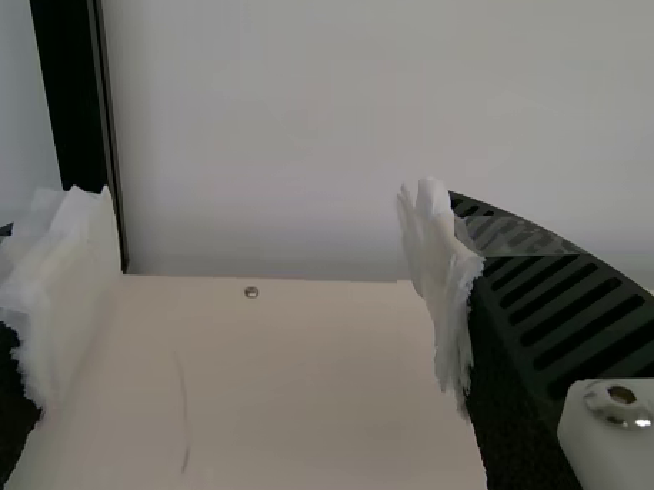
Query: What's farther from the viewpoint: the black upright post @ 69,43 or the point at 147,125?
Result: The point at 147,125, I'd say.
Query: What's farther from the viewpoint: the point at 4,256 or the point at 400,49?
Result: The point at 400,49, I'd say.
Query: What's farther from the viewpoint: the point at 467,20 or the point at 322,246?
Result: The point at 322,246, I'd say.
